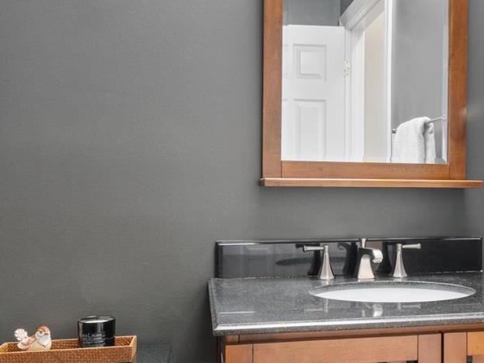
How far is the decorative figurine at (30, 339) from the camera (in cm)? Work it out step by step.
Opposite edges: (13, 338), (51, 334)
Real size ≈ 8.5 cm
Size in pixels = √((51 − 13)² + (338 − 334)²) = 38 px
Focal length ≈ 520 px
Distance = focal length × real size / size in pixels = 520 × 8.5 / 38 = 116.3 cm
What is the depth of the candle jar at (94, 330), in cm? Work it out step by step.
Opposite edges: (77, 331), (115, 331)
Real size ≈ 8.8 cm
Size in pixels = 115 − 77 = 38 px
Distance = focal length × real size / size in pixels = 520 × 8.8 / 38 = 120.4 cm
